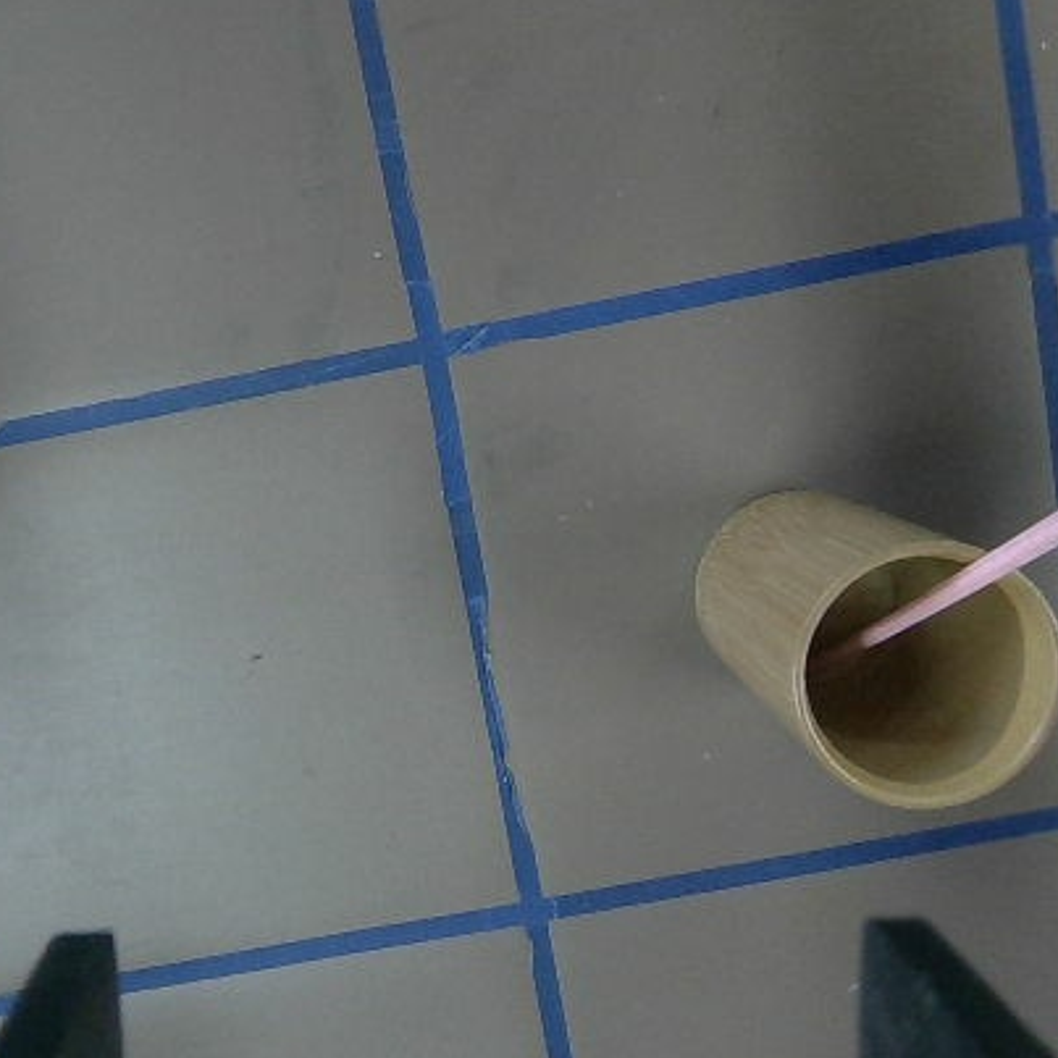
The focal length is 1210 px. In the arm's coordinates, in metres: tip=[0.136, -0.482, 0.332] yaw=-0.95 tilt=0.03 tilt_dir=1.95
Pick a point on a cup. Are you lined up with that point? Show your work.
Cup: at (943, 710)
Spot straight below the gripper: (451, 586)
Error right in the image ≈ 0.167 m
Error up in the image ≈ -0.032 m
Image right, in the arm's axes = (cos(yaw), sin(yaw)) = (cos(-0.95), sin(-0.95)) = (0.582, -0.813)
Image up, in the arm's axes = (-sin(yaw), cos(yaw)) = (0.813, 0.582)
Move = error right × image right + error up × image up = 0.167 × (0.582, -0.813) + (-0.032) × (0.813, 0.582) = (0.071, -0.154) m
Target = tip + move = (0.136, -0.482) + (0.071, -0.154) = (0.207, -0.636) m
Distance to move = √(0.071² + (-0.154)²) = 0.170 m
Lined up (within 0.02 m)? 0.170 ≥ 0.02, so no
